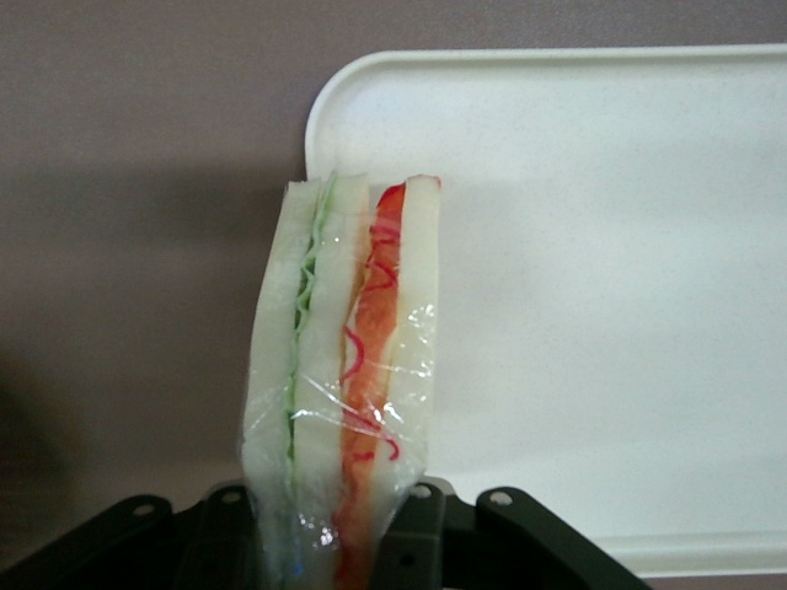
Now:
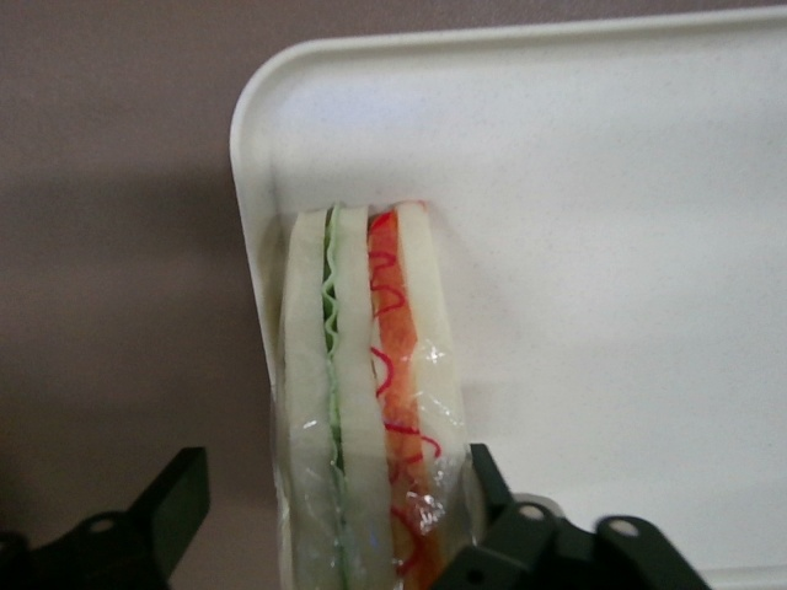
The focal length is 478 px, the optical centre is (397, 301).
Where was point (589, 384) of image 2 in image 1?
[598, 361]
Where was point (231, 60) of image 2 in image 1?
[308, 63]
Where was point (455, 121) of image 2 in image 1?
[498, 126]
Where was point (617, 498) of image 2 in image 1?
[616, 465]
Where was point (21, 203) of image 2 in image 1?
[111, 179]
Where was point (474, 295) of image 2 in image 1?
[503, 278]
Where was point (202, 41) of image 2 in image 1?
[284, 45]
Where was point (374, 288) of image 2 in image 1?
moved
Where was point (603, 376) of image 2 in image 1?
[610, 355]
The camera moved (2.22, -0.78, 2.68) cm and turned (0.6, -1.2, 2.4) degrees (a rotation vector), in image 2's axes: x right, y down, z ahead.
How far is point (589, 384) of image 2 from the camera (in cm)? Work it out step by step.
Match in image 1: (598, 361)
Lens distortion: small
With the camera's turn undone = (598, 361) rotated by (-0.6, 1.2, -2.4) degrees = (613, 358)
Shift in y = 358 - 384 = -26 px
Pixels from centre = 358 - 301 = 57 px
Depth = (focal length * move down - pixels from centre * move ahead) / shift = (478 * (-0.78) - 57 * 2.68) / (-26) = (-372.84 - 152.76) / (-26) = -525.6 / (-26) = 20.2 cm
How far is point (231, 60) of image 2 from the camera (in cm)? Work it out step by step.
Match in image 1: (308, 63)
Lens distortion: small
With the camera's turn undone = (308, 63) rotated by (-0.6, 1.2, -2.4) degrees = (309, 74)
Shift in x = 309 - 231 = 78 px
Pixels from centre = 309 - 397 = -88 px
Depth = (focal length * move right - pixels from centre * move ahead) / shift = (478 * 2.22 - (-88) * 2.68) / 78 = (1061.16 - (-235.84)) / 78 = 1297 / 78 = 16.6 cm
